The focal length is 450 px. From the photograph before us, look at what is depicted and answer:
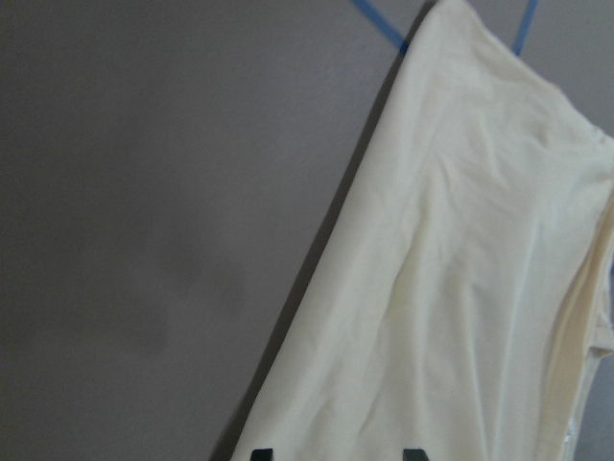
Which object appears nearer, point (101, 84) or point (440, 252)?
point (101, 84)

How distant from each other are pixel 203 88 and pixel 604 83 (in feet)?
1.29

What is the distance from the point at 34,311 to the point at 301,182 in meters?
0.14

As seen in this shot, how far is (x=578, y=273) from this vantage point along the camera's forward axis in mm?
386

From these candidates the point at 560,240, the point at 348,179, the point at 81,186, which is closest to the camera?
the point at 81,186

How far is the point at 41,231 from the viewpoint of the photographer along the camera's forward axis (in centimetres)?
17.8

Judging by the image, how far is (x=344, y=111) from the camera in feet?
0.84

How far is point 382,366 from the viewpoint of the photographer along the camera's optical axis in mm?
266

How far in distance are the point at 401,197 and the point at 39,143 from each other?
194 mm

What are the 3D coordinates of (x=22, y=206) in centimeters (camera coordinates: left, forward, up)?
(11.2, 17.4, 1.0)

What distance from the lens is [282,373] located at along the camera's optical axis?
0.759 ft

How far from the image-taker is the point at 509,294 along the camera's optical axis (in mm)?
331

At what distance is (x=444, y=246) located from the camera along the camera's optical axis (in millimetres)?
297

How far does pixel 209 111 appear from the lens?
216mm

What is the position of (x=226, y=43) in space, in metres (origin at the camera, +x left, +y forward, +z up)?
(0.040, 0.221, 0.094)

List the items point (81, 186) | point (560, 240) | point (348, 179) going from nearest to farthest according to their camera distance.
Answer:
point (81, 186)
point (348, 179)
point (560, 240)

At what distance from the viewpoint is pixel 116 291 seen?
19.2cm

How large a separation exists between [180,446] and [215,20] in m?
0.20

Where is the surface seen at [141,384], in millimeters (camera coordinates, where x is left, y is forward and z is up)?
(73, 196, -67)

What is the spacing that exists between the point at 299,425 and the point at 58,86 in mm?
196

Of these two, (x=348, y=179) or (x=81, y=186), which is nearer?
(x=81, y=186)

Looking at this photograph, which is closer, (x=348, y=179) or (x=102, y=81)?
(x=102, y=81)

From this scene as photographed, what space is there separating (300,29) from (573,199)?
0.27 meters
